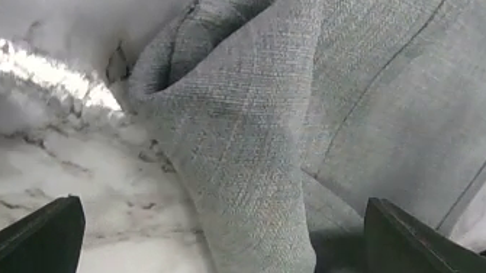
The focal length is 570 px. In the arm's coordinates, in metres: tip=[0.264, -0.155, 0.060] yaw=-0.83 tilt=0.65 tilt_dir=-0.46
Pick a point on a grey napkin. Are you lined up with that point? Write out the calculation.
Grey napkin: pixel (379, 64)
Going straight down, the gripper lands at: (151, 138)
Error right in the image ~ 0.102 m
Error up in the image ~ -0.009 m, ignoring height (the point only appears above the landing spot because of the viewpoint)
Image right, in the arm's axes = (cos(yaw), sin(yaw)) = (cos(-0.83), sin(-0.83)) = (0.675, -0.738)
Image up, in the arm's axes = (-sin(yaw), cos(yaw)) = (0.738, 0.675)
Move = error right * image right + error up * image up = 0.102 * (0.675, -0.738) + (-0.009) * (0.738, 0.675) = (0.062, -0.081) m
Goal = tip + move = (0.264, -0.155) + (0.062, -0.081) = (0.326, -0.236) m
Distance to move = sqrt(0.062**2 + (-0.081)**2) = 0.102 m
Lined up (within 0.02 m)? 0.102 >= 0.02, so no
